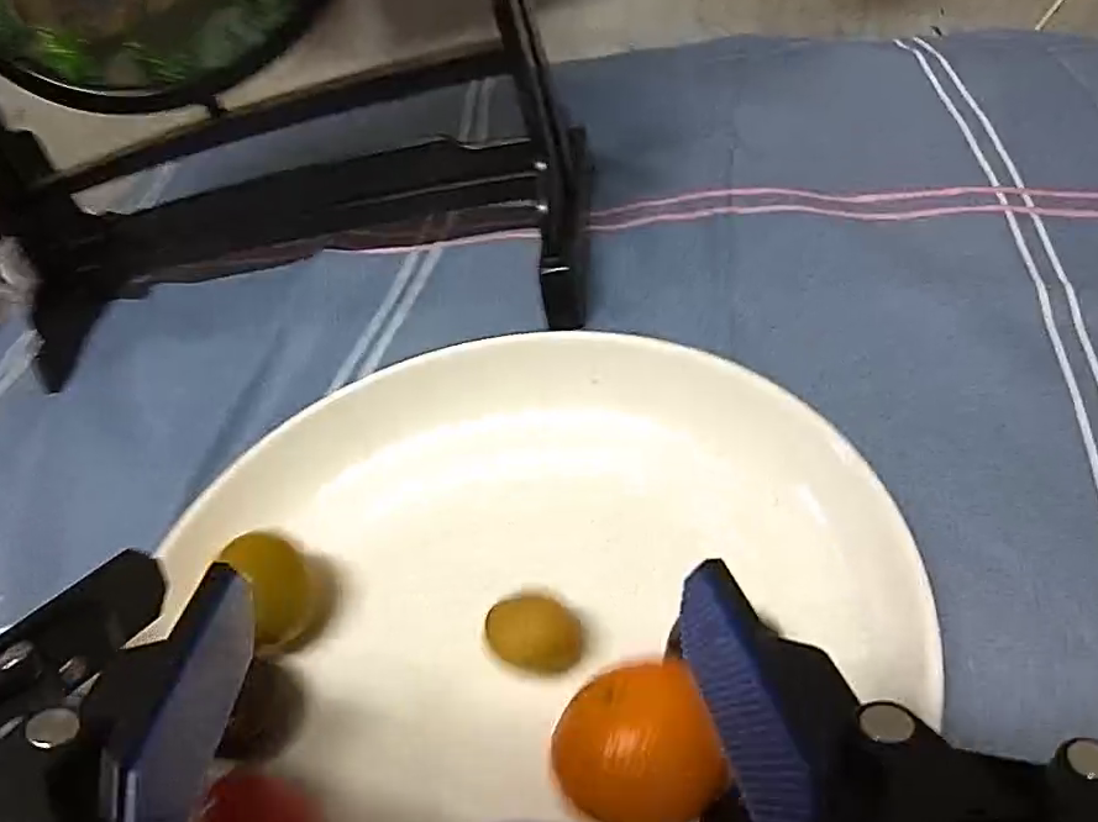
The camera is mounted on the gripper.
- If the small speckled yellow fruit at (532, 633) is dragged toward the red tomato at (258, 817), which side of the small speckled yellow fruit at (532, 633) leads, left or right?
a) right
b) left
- b)
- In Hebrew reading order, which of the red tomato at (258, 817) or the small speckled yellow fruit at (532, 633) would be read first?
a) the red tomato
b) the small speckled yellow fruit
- b)
